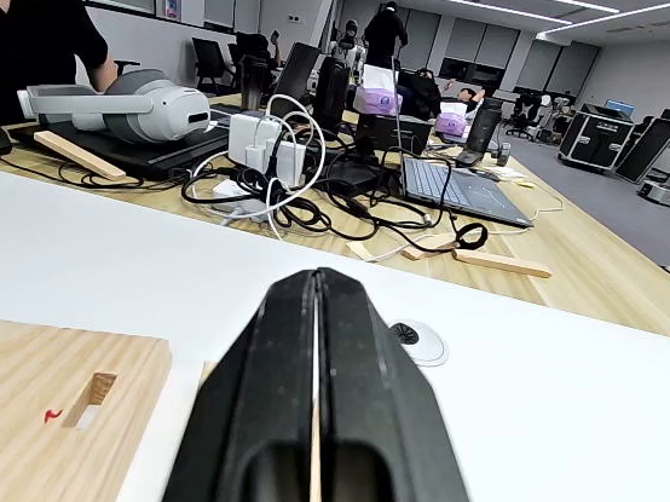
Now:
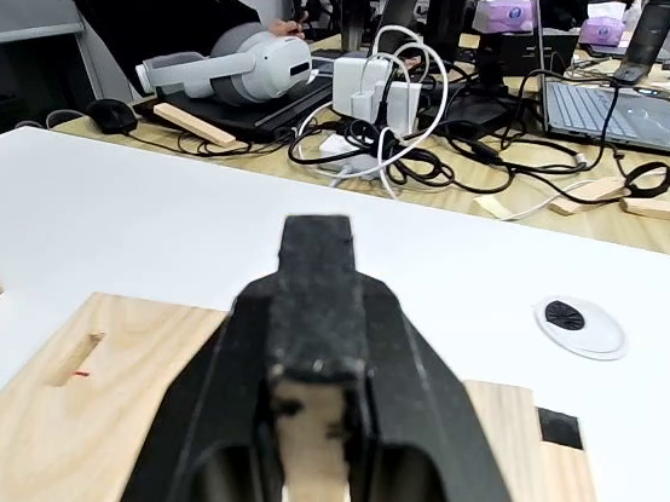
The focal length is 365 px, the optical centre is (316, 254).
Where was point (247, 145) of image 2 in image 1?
[138, 181]
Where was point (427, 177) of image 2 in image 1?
[308, 223]
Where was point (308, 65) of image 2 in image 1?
[207, 116]
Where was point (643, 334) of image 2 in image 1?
[460, 348]
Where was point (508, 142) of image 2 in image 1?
[376, 201]
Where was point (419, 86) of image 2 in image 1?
[304, 147]
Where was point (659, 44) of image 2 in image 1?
[488, 137]
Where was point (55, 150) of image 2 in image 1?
out of view
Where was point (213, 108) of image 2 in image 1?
[103, 142]
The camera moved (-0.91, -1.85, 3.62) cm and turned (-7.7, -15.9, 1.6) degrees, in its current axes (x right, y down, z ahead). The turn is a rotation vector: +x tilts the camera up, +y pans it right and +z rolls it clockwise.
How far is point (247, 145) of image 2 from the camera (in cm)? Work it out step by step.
Same point in image 1: (138, 181)
Lens distortion: small
Corrected for the turn = (138, 181) rotated by (7.7, 15.9, -1.6) degrees = (245, 141)
Shift in y = 141 - 145 = -4 px, too small to triangulate
Depth ≈ 53.2 cm
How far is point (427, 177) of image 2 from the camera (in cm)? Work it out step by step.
Same point in image 1: (308, 223)
Lens distortion: small
Corrected for the turn = (308, 223) rotated by (7.7, 15.9, -1.6) degrees = (411, 169)
Shift in x = 411 - 427 = -16 px
Pixels from centre = 411 - 316 = 95 px
Depth = (focal length × move right - pixels from centre × move ahead) / shift = (365 × (-0.91) - 95 × 3.62) / (-16) = (-332.15 - 343.9) / (-16) = -676.05 / (-16) = 42.3 cm
